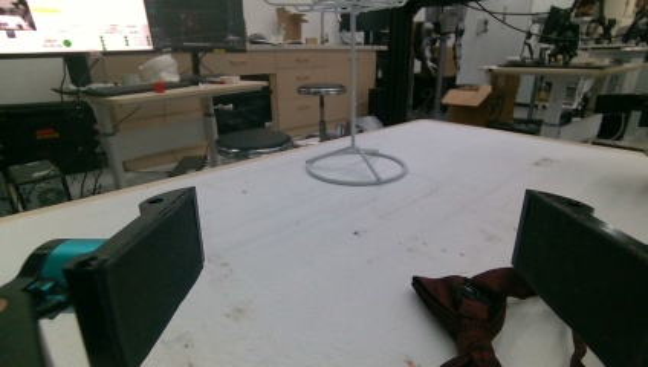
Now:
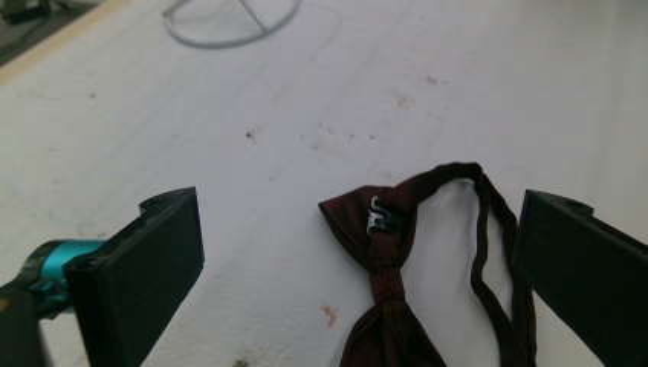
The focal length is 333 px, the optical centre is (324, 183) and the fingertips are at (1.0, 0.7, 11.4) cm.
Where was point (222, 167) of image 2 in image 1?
[330, 247]
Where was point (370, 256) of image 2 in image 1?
[461, 314]
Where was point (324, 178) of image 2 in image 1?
[417, 270]
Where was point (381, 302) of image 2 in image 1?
[470, 351]
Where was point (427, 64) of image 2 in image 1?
[512, 221]
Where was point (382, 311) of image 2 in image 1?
[472, 357]
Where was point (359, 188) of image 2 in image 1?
[449, 276]
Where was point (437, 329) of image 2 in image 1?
out of view
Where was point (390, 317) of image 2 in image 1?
[480, 362]
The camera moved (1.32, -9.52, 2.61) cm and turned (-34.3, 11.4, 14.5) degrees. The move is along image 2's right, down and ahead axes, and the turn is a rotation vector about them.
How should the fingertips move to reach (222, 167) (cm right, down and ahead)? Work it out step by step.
Match in image 1: (330, 247)
Lens distortion: small
Without the rotation = (330, 247) rotated by (34.3, -11.4, -14.5) degrees = (250, 45)
Shift in y = 45 - 167 = -122 px
Pixels from centre = 45 - 183 = -138 px
Depth = (focal length × move down - pixels from centre × move ahead) / shift = (333 × (-9.52) - (-138) × 2.61) / (-122) = (-3170.16 - (-360.18)) / (-122) = -2809.98 / (-122) = 23.0 cm
Right of the camera = (x - centre x) × depth / focal length = (222 - 324) × 23.0 / 333 = -7.0 cm
Down from the camera = (y - centre y) × depth / focal length = (167 - 183) × 23.0 / 333 = -1.1 cm
Offset = (right, down, depth) - fingertips = (-7.0, -1.1, 23.0) - (1.0, 0.7, 11.4) = (-8.0, -1.8, 11.6) cm
Between the fingers? no
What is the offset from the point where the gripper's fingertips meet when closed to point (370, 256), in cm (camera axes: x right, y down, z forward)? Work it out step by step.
Match in image 1: (461, 314)
Lens distortion: small
Without the rotation = (461, 314) rotated by (34.3, -11.4, -14.5) degrees = (387, 80)
Shift in y = 80 - 256 = -176 px
Pixels from centre = 80 - 183 = -103 px
Depth = (focal length × move down - pixels from centre × move ahead) / shift = (333 × (-9.52) - (-103) × 2.61) / (-176) = (-3170.16 - (-268.83)) / (-176) = -2901.33 / (-176) = 16.5 cm
Right of the camera = (x - centre x) × depth / focal length = (370 - 324) × 16.5 / 333 = 2.3 cm
Down from the camera = (y - centre y) × depth / focal length = (256 - 183) × 16.5 / 333 = 3.6 cm
Offset = (right, down, depth) - fingertips = (2.3, 3.6, 16.5) - (1.0, 0.7, 11.4) = (1.3, 2.9, 5.1) cm
Between the fingers? no
